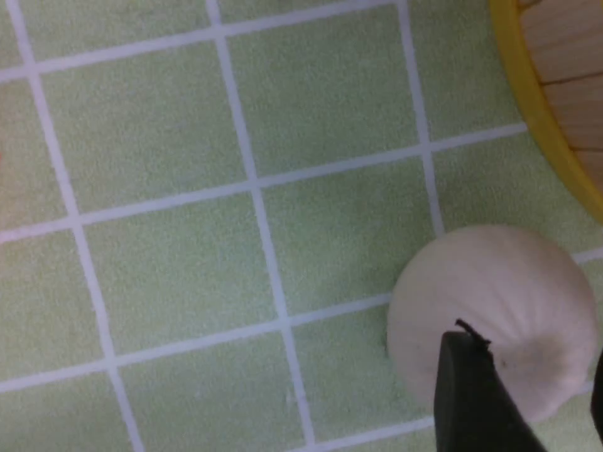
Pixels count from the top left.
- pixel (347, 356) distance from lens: 16.2 cm
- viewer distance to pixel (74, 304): 15.7 cm
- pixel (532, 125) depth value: 15.1 cm
